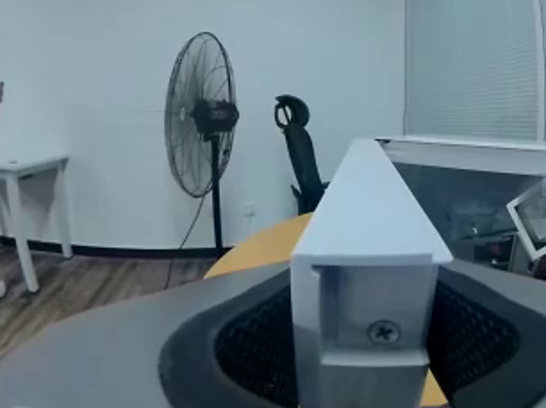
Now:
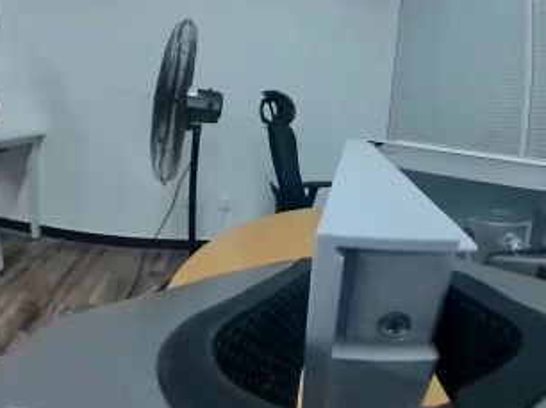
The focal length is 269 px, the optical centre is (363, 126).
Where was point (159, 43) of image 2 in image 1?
[168, 61]
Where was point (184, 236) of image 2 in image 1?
[211, 244]
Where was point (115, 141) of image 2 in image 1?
[136, 158]
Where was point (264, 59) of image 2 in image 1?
[276, 65]
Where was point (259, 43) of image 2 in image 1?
[268, 50]
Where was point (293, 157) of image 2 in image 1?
[311, 159]
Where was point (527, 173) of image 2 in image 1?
[541, 160]
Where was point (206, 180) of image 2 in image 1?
[228, 188]
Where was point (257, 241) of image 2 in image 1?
[279, 245]
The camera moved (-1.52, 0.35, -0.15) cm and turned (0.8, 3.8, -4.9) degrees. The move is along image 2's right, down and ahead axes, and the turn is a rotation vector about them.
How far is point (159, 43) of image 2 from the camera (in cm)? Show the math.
Match in image 1: (168, 61)
Lens distortion: too large to triangulate
Depth by eye ≈ 151.1 cm
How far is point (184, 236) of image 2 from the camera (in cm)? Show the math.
Match in image 1: (211, 244)
Lens distortion: too large to triangulate
Depth by eye ≈ 156.2 cm
